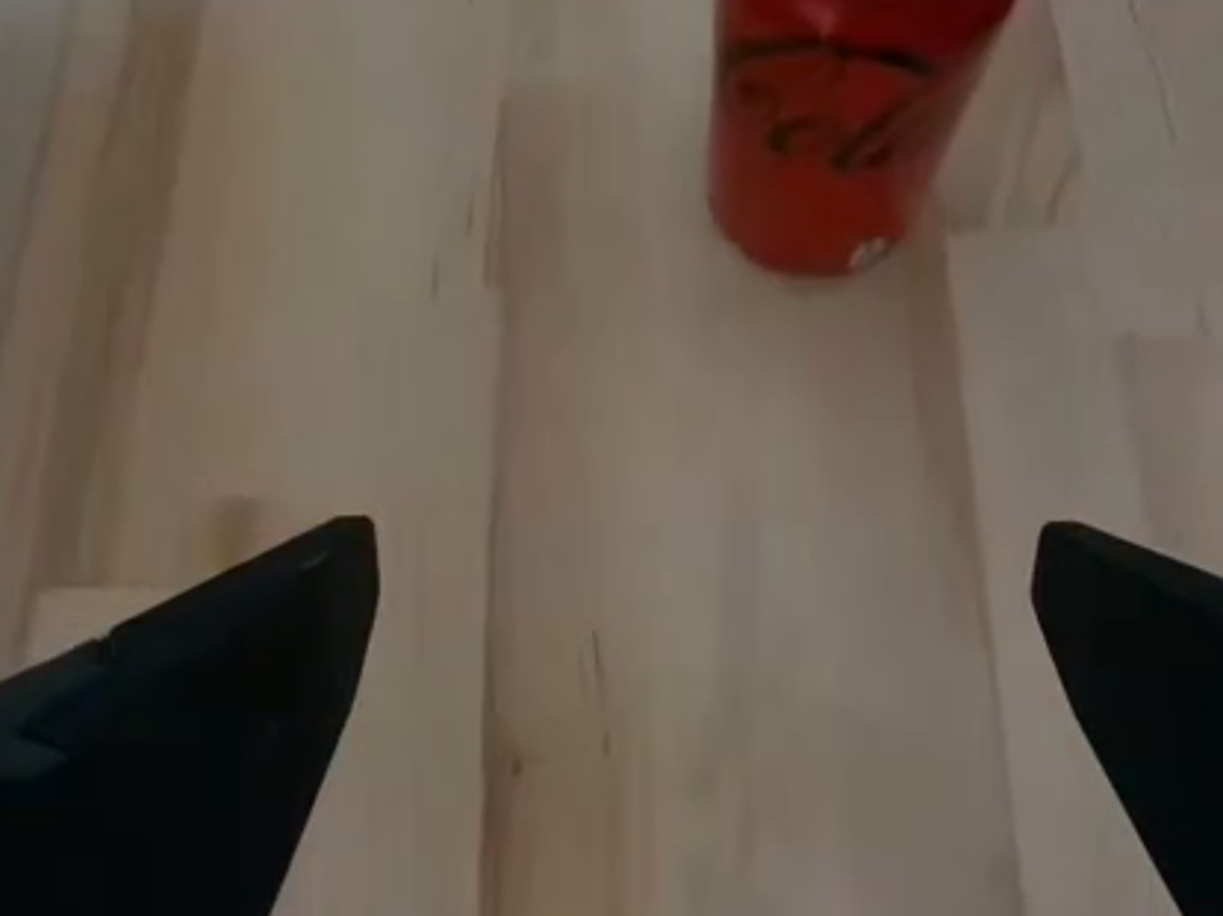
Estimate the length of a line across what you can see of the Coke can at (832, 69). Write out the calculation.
Physical size: about 5.8 cm
Edge pixels: (717, 69), (979, 69)
Apparent size = 979 - 717 = 262 px
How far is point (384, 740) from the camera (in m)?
0.260
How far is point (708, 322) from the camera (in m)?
0.295
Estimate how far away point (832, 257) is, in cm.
27.8
